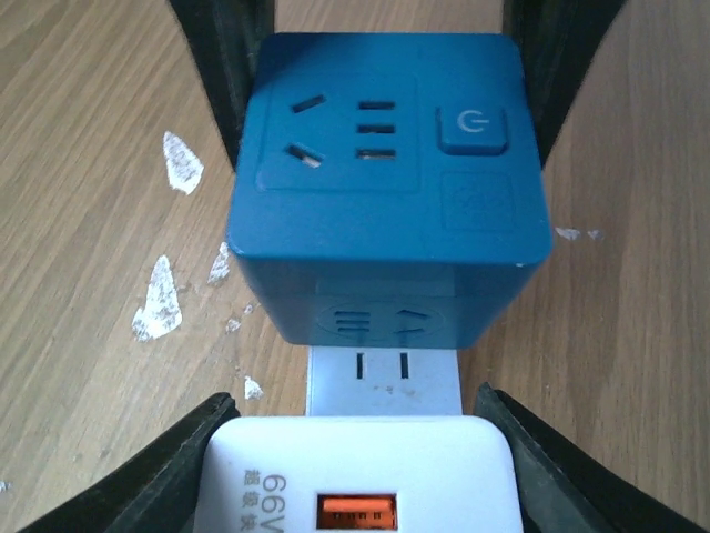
**Question:** Is the camera closer to the plug seen at (355, 460) than to the surface at (105, 190)?
1: Yes 2: No
**Answer:** 1

**Question:** Now find how far the surface at (336, 446) is from the plug seen at (355, 460). In cm, please.
**Answer:** 0.4 cm

**Question:** Looking at this photo, what's the depth of the socket seen at (383, 146)?
1: 8.5 cm 2: 4.7 cm 3: 2.6 cm 4: 15.1 cm
**Answer:** 1

**Question:** What's the straight distance from the socket seen at (383, 146) over to the surface at (58, 444)?
1: 14.7 cm 2: 23.0 cm
**Answer:** 1

**Question:** Give an estimate of the distance between the surface at (402, 42) and the surface at (506, 264).
1: 5.7 cm 2: 12.4 cm
**Answer:** 1

